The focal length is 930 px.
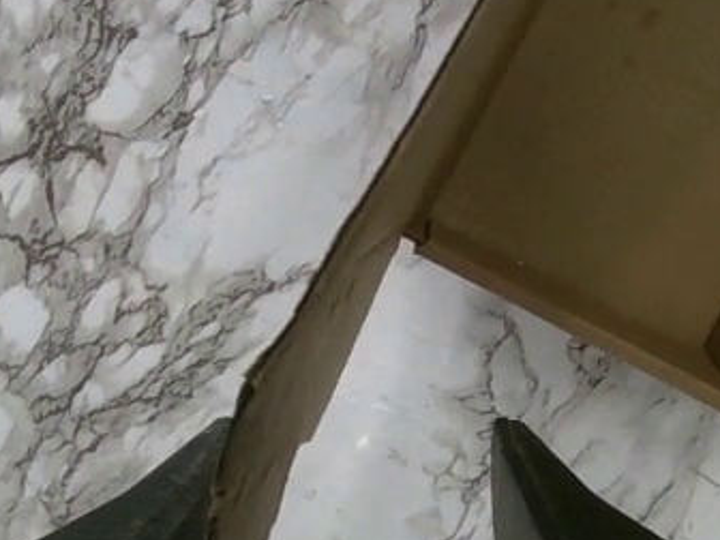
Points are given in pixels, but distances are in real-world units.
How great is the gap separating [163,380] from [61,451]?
0.047 meters

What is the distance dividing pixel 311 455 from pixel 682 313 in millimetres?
123

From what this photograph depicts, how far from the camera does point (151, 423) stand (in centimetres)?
31.3

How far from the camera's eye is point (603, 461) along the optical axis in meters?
0.272

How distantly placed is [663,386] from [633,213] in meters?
0.052

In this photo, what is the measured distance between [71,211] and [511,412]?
0.160 metres

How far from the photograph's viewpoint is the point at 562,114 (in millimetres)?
268

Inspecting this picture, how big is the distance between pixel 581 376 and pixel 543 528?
0.183 meters

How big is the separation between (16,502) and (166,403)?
70 millimetres

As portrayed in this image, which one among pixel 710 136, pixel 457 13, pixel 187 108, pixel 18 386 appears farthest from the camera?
pixel 18 386

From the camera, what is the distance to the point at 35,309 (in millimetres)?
324

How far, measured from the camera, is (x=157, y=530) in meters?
0.097

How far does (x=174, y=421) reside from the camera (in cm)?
31.1

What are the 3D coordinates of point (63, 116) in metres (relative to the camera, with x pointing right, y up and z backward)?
(-0.098, 0.051, -0.318)

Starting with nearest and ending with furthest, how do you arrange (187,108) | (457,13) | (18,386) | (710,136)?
1. (710,136)
2. (457,13)
3. (187,108)
4. (18,386)

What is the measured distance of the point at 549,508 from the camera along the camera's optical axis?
10.2 cm

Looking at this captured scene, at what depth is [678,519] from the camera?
267mm

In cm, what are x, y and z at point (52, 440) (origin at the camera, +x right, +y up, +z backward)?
(-10.6, -5.9, -32.4)

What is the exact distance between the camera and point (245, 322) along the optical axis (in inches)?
11.91

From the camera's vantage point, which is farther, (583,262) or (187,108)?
(187,108)

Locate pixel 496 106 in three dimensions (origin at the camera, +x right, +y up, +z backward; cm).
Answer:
(4.0, 4.8, -27.4)

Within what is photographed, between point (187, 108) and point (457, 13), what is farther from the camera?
point (187, 108)

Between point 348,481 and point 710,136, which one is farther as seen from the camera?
point 348,481
